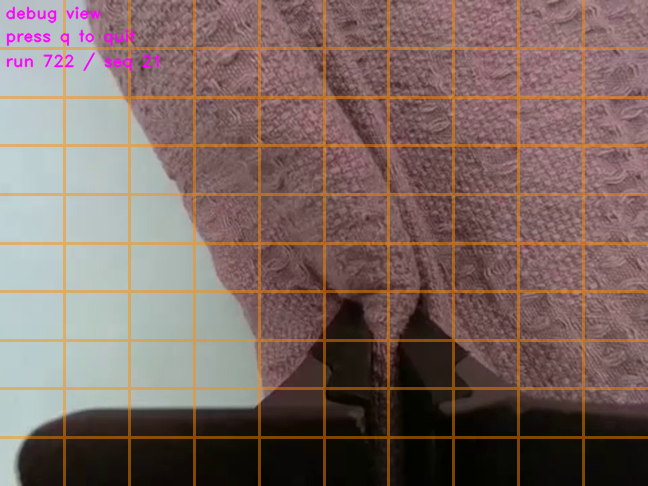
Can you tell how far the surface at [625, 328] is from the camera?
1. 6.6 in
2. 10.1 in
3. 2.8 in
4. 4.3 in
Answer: 4
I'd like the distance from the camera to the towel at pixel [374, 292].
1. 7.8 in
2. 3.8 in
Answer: 2
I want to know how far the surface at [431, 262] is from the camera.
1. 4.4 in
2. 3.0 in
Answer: 1
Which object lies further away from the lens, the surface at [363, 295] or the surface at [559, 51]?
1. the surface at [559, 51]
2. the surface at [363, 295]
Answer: 1
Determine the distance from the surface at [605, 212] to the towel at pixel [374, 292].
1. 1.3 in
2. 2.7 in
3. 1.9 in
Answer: 2
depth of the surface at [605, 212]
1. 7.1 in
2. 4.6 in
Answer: 2
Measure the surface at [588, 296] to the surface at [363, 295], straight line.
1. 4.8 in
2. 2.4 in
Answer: 2
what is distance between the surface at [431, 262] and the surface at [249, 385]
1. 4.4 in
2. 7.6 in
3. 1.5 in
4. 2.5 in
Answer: 4
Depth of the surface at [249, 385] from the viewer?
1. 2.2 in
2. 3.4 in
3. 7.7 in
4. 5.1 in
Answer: 4
